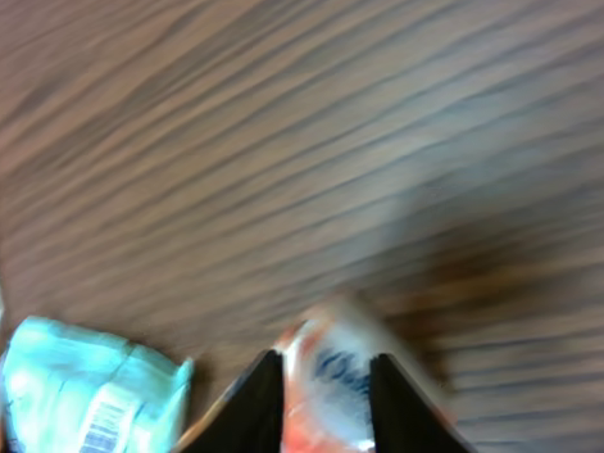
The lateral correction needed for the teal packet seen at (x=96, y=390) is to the left.
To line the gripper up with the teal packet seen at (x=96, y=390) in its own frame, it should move 7.8 cm to the left and 3.7 cm down.
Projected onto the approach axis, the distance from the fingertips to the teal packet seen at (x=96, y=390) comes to 2.8 cm.
